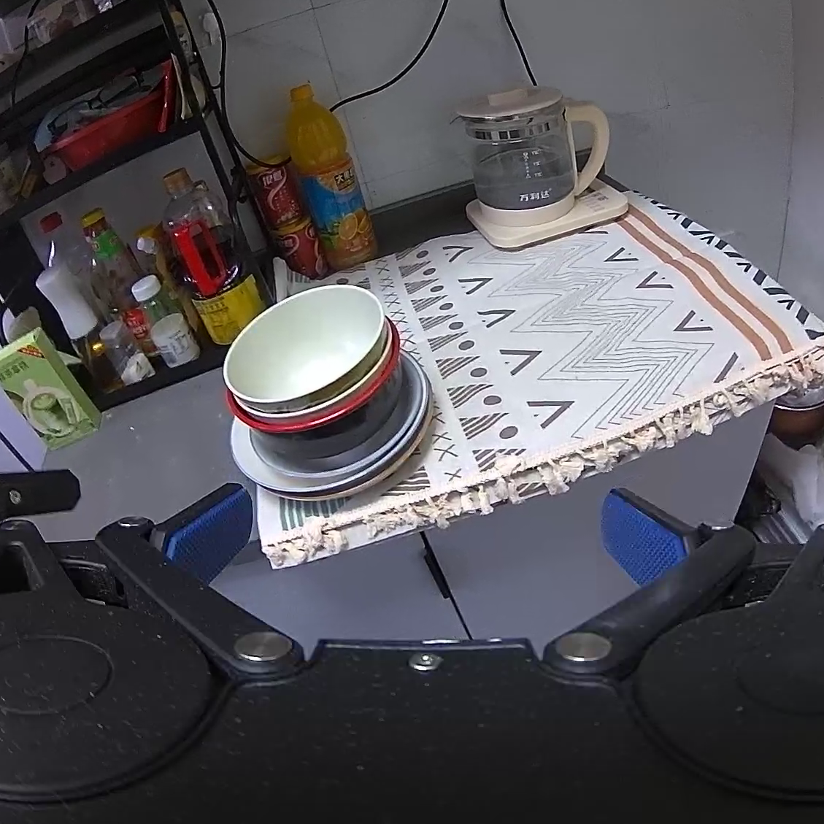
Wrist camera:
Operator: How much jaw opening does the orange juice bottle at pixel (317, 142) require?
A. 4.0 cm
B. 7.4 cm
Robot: B.
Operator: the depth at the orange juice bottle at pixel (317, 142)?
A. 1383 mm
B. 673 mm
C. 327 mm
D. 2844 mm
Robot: B.
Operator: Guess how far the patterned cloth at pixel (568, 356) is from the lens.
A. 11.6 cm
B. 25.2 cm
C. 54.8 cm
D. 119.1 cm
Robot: C.
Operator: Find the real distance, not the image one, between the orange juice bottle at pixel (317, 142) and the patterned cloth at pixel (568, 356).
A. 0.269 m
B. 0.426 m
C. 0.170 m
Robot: B.
